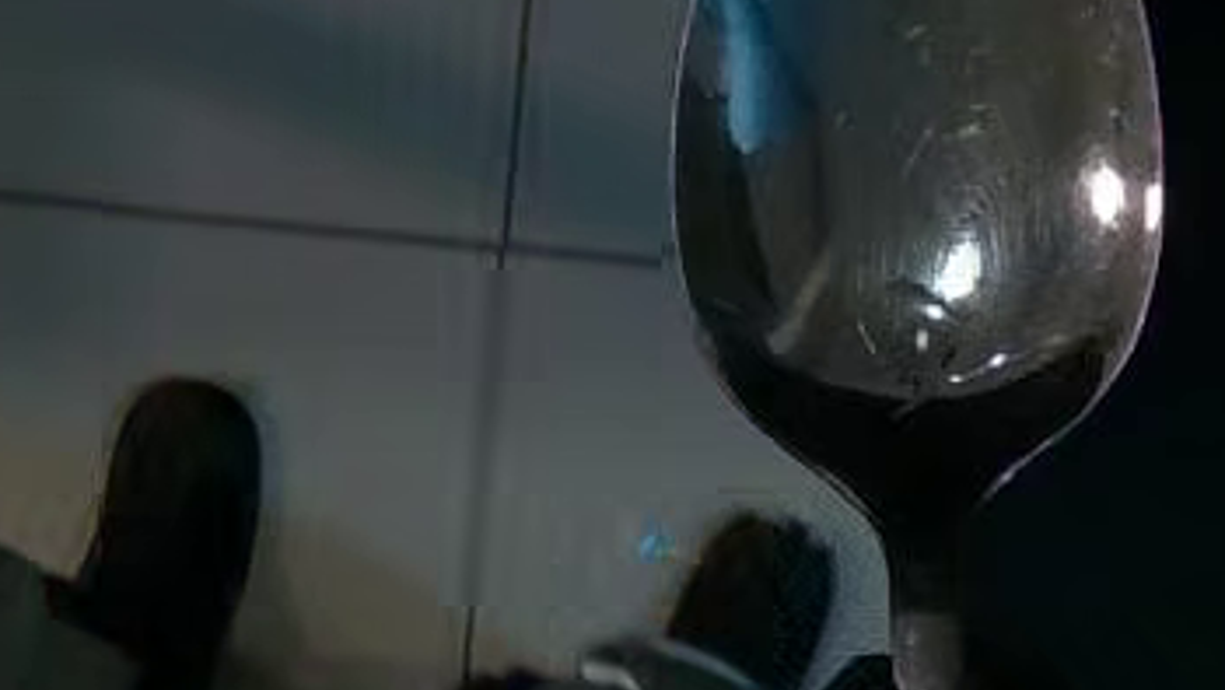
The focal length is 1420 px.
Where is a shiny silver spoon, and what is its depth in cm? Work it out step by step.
Pixel: (918, 131)
Edge pixels: (680, 243), (1156, 243)
Span in the image = 1156 - 680 = 476 px
Real span ≈ 3.9 cm
Depth = focal length · real span / span in the image = 1420 · 3.9 / 476 = 11.6 cm
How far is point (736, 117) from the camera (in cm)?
11.6
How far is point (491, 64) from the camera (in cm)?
66.1
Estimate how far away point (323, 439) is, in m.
0.675
